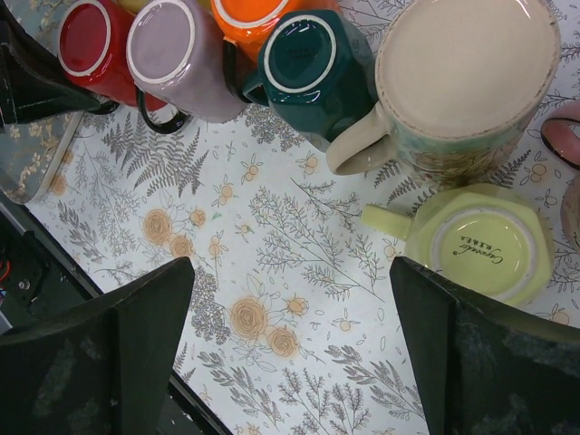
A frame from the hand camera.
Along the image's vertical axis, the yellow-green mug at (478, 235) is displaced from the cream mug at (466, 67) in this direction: down.
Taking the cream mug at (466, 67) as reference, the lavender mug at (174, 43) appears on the left side in the photo.
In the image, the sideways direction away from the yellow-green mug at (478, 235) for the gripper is left.
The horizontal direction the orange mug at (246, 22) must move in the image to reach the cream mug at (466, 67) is right.
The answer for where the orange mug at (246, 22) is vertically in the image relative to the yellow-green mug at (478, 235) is up.
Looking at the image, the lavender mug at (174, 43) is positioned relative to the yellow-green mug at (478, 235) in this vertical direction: up.
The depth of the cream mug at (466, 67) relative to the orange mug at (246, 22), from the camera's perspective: closer.
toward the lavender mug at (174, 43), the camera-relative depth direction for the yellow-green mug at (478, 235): farther
